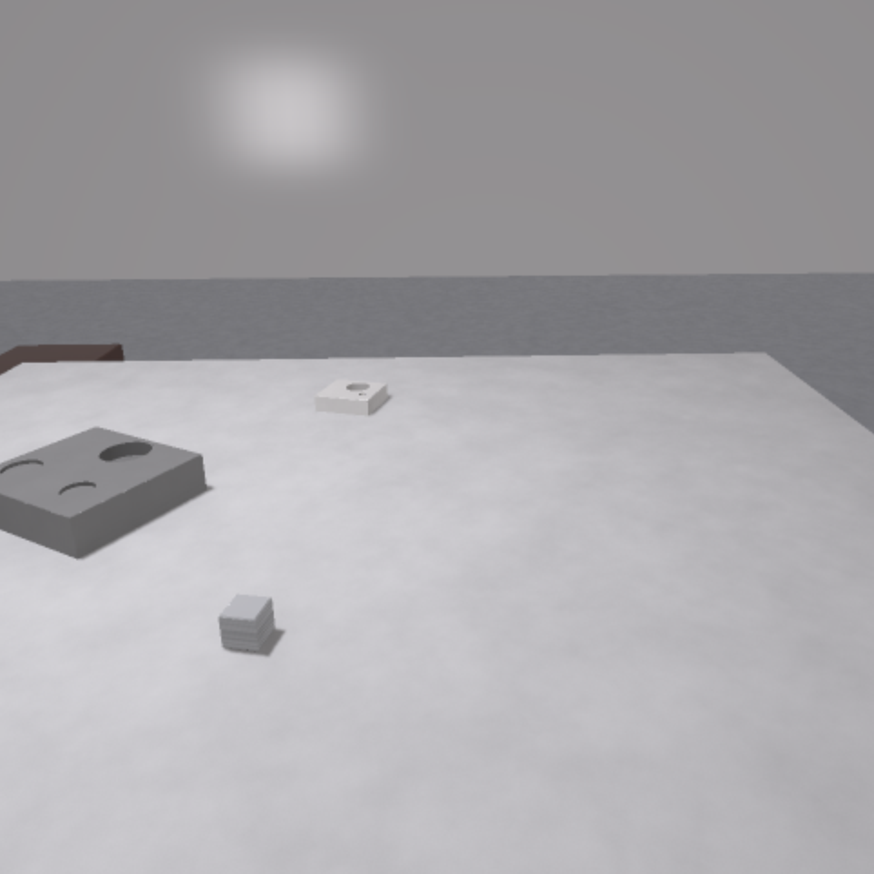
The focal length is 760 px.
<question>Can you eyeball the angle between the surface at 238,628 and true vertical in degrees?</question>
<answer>1</answer>
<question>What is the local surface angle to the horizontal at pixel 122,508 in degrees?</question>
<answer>90</answer>
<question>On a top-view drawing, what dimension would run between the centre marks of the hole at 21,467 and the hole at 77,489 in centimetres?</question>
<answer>7.9</answer>
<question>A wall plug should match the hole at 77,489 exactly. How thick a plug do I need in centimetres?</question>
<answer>2.7</answer>
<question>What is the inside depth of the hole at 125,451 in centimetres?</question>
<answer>1.3</answer>
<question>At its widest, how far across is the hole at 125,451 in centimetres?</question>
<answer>4.3</answer>
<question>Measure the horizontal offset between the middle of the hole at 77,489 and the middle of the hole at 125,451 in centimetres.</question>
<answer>7.3</answer>
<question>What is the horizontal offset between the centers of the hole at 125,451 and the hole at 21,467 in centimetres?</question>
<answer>8.1</answer>
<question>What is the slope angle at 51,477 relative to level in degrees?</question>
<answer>0</answer>
